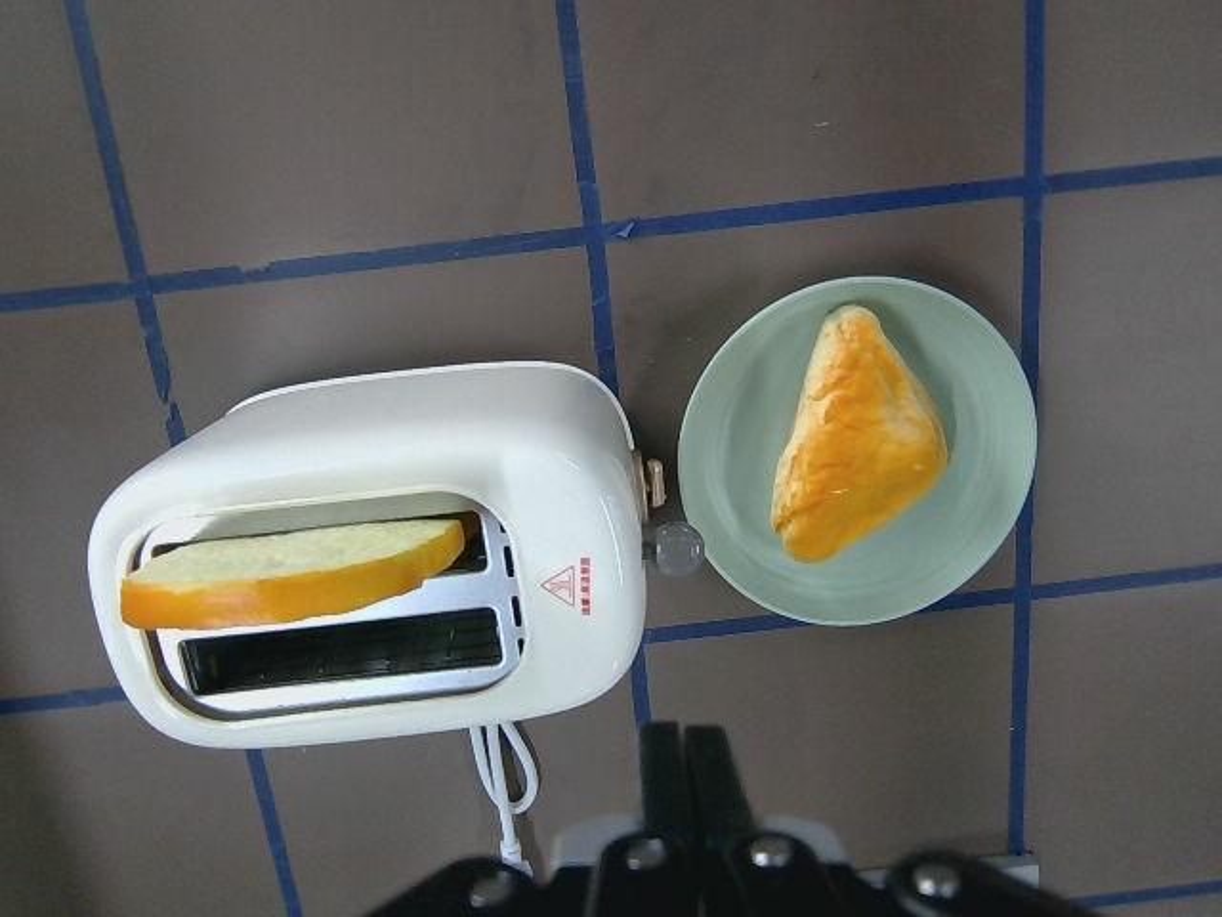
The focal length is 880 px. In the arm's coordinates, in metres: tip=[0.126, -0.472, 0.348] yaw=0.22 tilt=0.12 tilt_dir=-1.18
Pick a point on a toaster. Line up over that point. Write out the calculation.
Toaster: pixel (516, 449)
Where the gripper would land: (634, 494)
Offset right in the picture ~ -0.046 m
Offset up in the picture ~ 0.024 m
Picture right, in the arm's axes = (cos(yaw), sin(yaw)) = (cos(0.22), sin(0.22)) = (0.976, 0.218)
Picture up, in the arm's axes = (-sin(yaw), cos(yaw)) = (-0.218, 0.976)
Move = offset right * picture right + offset up * picture up = -0.046 * (0.976, 0.218) + 0.024 * (-0.218, 0.976) = (-0.050, 0.013) m
New position = tip + move = (0.126, -0.472) + (-0.050, 0.013) = (0.076, -0.459) m
Length of the move = sqrt((-0.050)**2 + 0.013**2) = 0.052 m
Lined up before moving (within 0.02 m)? 0.052 >= 0.02, so no
